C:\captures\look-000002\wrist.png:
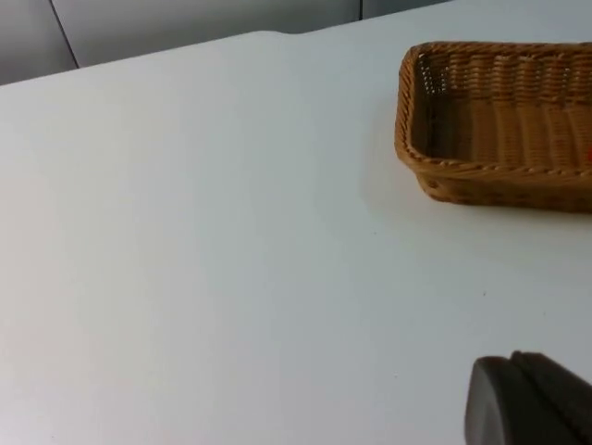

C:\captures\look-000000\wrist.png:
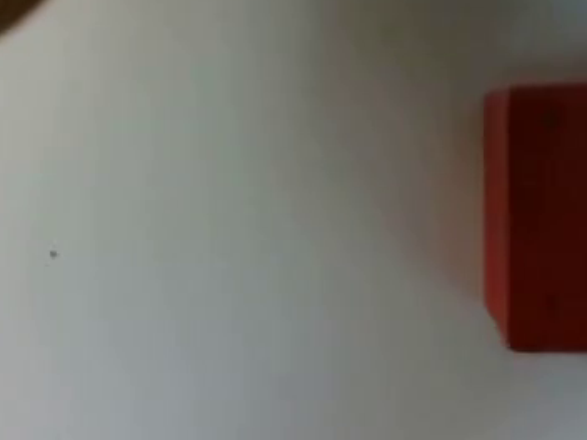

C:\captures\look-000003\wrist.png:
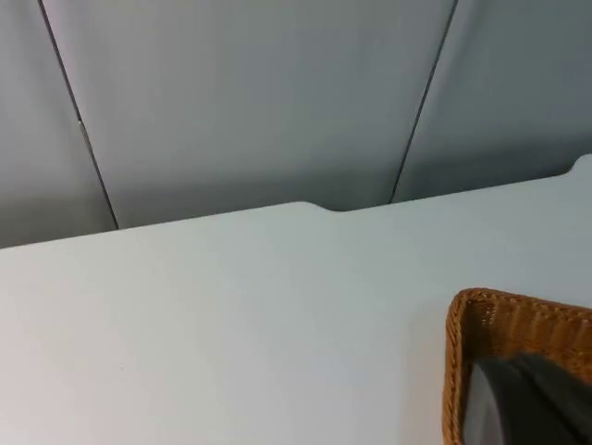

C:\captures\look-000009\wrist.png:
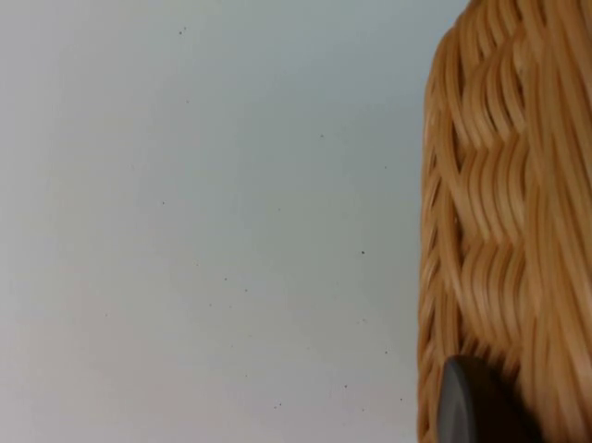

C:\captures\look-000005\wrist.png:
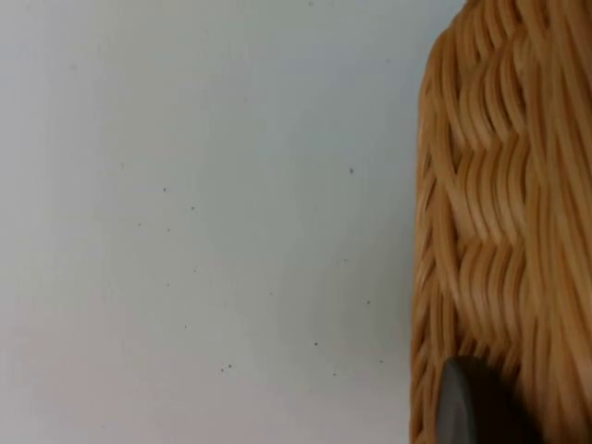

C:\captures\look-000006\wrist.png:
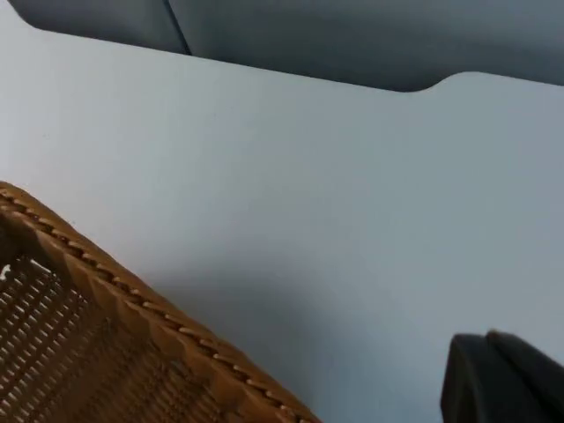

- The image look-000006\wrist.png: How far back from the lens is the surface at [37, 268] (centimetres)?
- 40.9 centimetres
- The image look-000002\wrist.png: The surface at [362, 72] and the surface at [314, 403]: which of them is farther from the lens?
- the surface at [362, 72]
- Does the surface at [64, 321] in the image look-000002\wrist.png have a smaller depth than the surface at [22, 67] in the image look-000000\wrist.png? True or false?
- false
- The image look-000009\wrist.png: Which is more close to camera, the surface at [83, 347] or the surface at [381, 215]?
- the surface at [83, 347]
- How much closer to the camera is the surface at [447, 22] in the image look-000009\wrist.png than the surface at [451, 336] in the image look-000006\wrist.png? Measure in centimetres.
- 9.4 centimetres
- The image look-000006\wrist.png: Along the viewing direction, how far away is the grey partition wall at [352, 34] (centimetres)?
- 48.5 centimetres
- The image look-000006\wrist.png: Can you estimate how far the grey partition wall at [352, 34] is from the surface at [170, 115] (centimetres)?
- 17.7 centimetres
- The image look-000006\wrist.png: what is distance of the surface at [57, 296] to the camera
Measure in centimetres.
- 41.6 centimetres
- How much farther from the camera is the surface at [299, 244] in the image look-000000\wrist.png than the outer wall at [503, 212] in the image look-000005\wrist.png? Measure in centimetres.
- 13.7 centimetres
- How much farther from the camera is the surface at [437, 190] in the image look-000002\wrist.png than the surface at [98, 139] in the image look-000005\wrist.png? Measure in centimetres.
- 33.7 centimetres
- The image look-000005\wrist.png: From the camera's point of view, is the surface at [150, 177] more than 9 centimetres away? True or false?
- true
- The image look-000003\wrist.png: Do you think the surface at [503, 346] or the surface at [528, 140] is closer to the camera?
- the surface at [503, 346]
